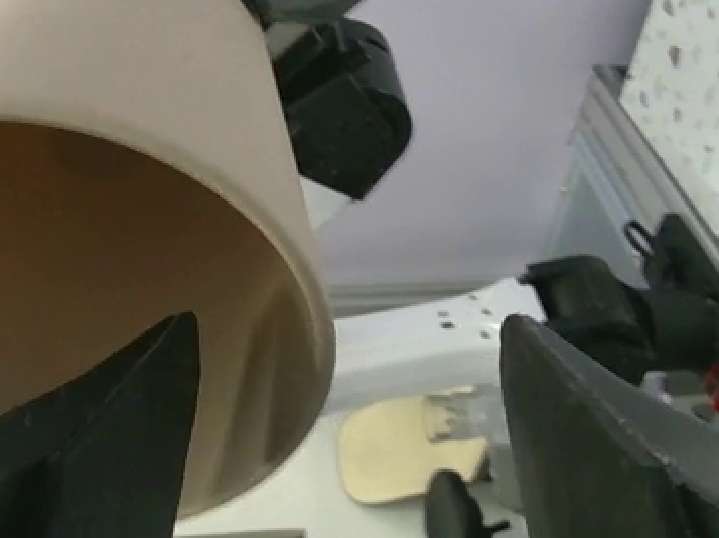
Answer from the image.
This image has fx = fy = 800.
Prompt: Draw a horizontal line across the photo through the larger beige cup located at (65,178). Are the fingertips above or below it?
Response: below

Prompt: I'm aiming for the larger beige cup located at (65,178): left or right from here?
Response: left

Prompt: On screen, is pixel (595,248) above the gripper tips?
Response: yes

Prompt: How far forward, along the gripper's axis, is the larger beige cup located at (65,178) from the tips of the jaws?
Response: 4.6 centimetres

